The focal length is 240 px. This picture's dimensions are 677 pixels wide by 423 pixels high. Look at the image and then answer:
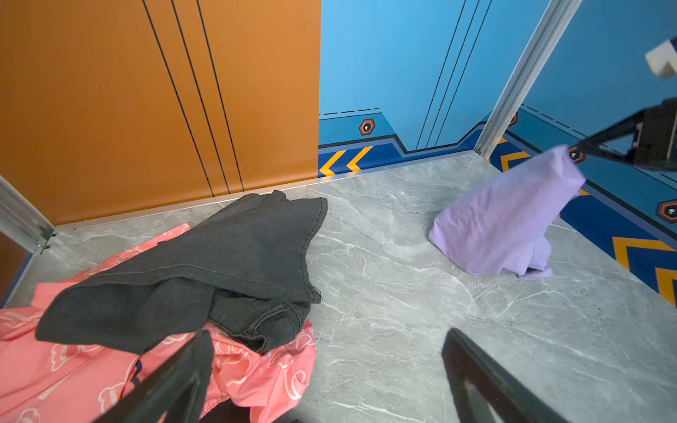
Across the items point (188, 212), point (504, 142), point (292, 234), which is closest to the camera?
point (292, 234)

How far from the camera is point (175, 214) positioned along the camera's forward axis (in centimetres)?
52.7

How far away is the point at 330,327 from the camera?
1.280 ft

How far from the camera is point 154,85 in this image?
41.6 cm

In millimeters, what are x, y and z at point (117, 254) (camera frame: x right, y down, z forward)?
(-400, 82, 441)

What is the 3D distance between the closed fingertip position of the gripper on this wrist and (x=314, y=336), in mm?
321

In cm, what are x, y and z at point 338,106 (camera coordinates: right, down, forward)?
(1.6, -22.4, 56.2)

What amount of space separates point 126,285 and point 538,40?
978 mm

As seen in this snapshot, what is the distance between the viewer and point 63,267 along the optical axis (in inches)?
16.94

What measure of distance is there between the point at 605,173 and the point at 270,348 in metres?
0.803

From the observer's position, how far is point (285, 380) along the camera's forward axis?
0.823 ft

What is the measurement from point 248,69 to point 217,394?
47.7 cm

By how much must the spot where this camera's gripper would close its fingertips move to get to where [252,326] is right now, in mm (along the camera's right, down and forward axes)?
(-81, 64, 151)

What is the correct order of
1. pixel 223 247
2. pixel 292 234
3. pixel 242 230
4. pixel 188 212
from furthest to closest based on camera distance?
pixel 188 212 → pixel 292 234 → pixel 242 230 → pixel 223 247

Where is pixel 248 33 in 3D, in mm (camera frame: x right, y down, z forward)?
(-146, -285, 413)

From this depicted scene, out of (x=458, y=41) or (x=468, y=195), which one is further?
(x=458, y=41)

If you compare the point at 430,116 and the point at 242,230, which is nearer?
the point at 242,230

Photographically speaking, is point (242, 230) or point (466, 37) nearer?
point (242, 230)

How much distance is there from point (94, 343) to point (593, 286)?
79.0cm

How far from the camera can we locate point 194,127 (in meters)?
0.483

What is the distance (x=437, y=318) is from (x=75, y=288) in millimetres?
494

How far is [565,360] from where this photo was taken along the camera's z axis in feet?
1.234

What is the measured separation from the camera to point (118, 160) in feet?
1.552

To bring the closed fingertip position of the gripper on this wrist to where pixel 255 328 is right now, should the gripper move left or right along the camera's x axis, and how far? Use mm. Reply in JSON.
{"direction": "left", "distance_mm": 78}

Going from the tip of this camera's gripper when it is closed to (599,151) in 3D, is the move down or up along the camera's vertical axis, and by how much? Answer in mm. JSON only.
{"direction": "up", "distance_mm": 126}

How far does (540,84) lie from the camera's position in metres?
0.648

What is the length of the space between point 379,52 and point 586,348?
633 millimetres
